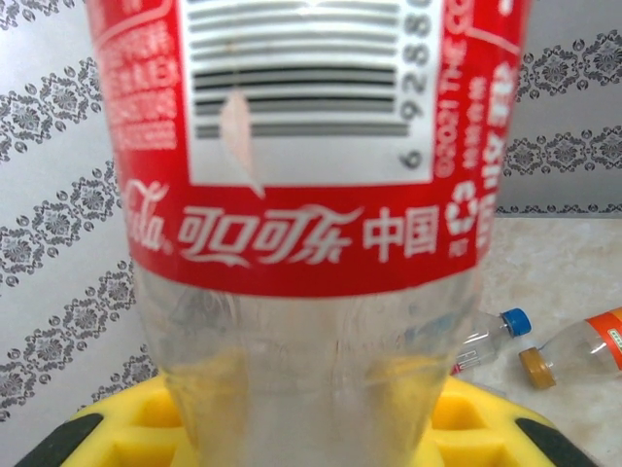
distance from camera to the spot at pixel <612, 189>? Reply in plain English.
Roughly 58.8 centimetres.
Tell me the distance from the viewpoint to the spot at pixel <518, 284>. Reply in plain English.
Maybe 52.5 centimetres.
Give me the depth of the spot at pixel <585, 182>. Reply in plain English.
60.5 centimetres, roughly.
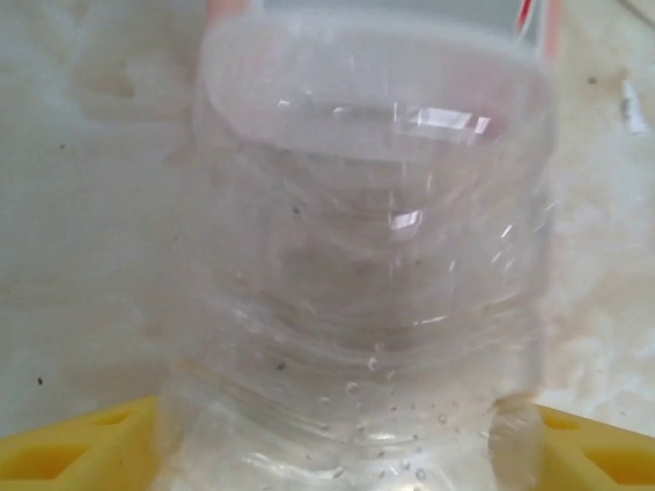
distance from camera to the spot at pixel <394, 57>? Reply in plain English.
Roughly 12.6 centimetres.
Tell me the distance from the viewpoint to the spot at pixel <90, 257>. Reply in plain English.
Maybe 10.8 centimetres.
Give me the depth of the spot at pixel <368, 181>. Reply in plain English.
12.3 centimetres, roughly.
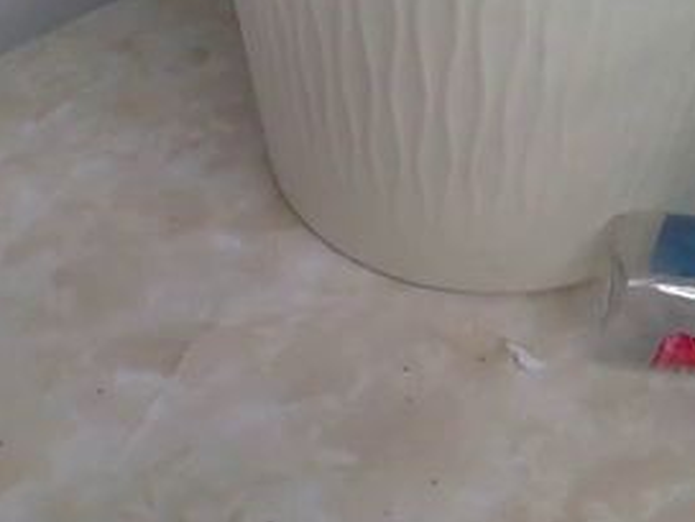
distance from camera to the spot at pixel <136, 136>? Reply in plain English.
Roughly 53.5 centimetres.
Tell me the distance from the viewpoint to the spot at pixel <121, 85>. Reply in plain English.
Maybe 56.3 centimetres.
Give me the depth of the spot at pixel <381, 126>. Reply in plain English.
37.8 centimetres, roughly.
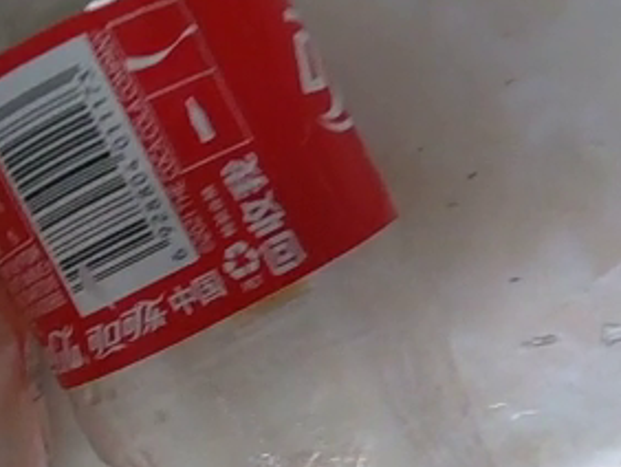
distance from camera to the spot at pixel <520, 309>? Reply in plain English.
Roughly 17.7 centimetres.
Tell me the distance from the viewpoint to the spot at pixel <38, 58>. Reply in plain English.
Maybe 11.8 centimetres.
Give me the depth of the spot at pixel <115, 305>. Reply in plain English.
12.0 centimetres, roughly.
